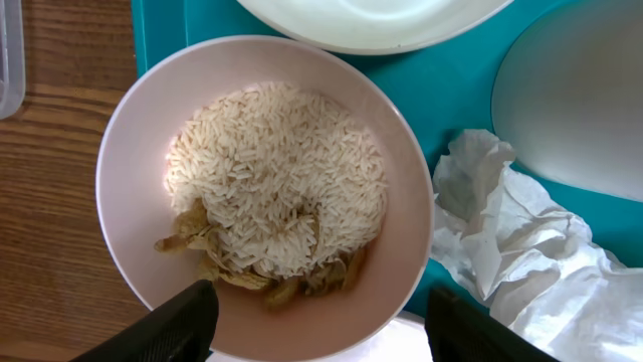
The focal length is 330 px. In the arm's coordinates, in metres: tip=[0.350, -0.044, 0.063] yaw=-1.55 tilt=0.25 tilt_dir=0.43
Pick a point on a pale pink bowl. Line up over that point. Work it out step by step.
Pale pink bowl: pixel (121, 191)
Going straight down, the gripper lands at: (330, 241)
Gap right in the image: about -0.079 m
Gap up in the image: about 0.022 m
Image right, in the arm's axes = (cos(yaw), sin(yaw)) = (cos(-1.55), sin(-1.55)) = (0.021, -1.000)
Image up, in the arm's axes = (-sin(yaw), cos(yaw)) = (1.000, 0.021)
Move = gap right * image right + gap up * image up = -0.079 * (0.021, -1.000) + 0.022 * (1.000, 0.021) = (0.020, 0.079) m
Target = tip + move = (0.350, -0.044) + (0.020, 0.079) = (0.370, 0.035) m
Distance to move = sqrt(0.020^2 + 0.079^2) = 0.081 m
Already lined up (within 0.02 m)? 0.081 >= 0.02, so no
